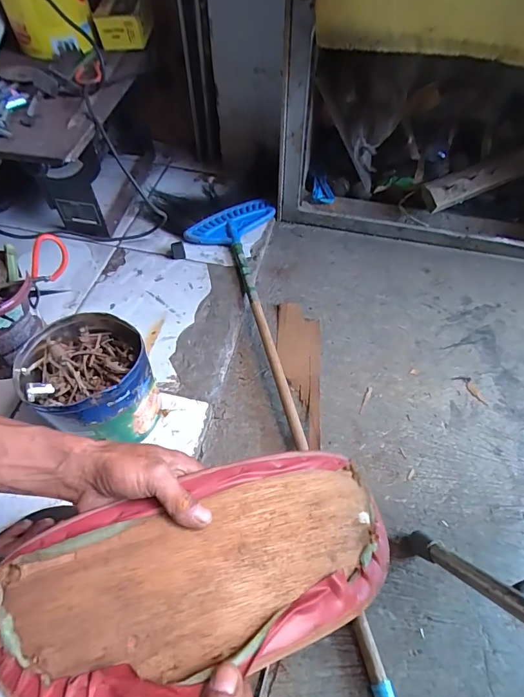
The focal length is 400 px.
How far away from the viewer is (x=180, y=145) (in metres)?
0.994

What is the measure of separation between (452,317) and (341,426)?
32.1cm

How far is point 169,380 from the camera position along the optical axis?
2.158ft

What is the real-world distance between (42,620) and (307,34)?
0.824 meters

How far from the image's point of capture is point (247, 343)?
0.728 m

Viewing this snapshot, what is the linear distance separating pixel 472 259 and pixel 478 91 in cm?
32.4

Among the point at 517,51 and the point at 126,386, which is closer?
the point at 126,386

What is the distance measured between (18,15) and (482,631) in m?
1.112

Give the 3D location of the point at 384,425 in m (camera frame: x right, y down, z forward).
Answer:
(0.195, 0.123, 0.631)

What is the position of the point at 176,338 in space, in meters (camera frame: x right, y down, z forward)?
(-0.151, -0.018, 0.707)

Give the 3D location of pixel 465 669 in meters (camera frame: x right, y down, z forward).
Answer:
(0.238, 0.375, 0.453)

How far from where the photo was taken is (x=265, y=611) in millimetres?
310

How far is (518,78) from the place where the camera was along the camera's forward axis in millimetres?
774

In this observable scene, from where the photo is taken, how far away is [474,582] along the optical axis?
0.411 meters

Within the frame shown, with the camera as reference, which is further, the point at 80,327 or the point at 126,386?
the point at 80,327

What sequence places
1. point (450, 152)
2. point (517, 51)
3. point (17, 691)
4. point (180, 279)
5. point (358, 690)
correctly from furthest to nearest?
point (450, 152) → point (180, 279) → point (517, 51) → point (358, 690) → point (17, 691)

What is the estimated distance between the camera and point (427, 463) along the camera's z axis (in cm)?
59.5

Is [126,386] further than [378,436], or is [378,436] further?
[378,436]

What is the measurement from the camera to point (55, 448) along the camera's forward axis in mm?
341

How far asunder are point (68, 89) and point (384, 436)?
2.463 ft

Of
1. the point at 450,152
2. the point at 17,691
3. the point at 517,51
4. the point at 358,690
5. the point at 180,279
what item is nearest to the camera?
the point at 17,691

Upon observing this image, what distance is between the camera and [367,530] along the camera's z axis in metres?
0.396

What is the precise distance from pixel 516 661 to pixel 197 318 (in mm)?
655
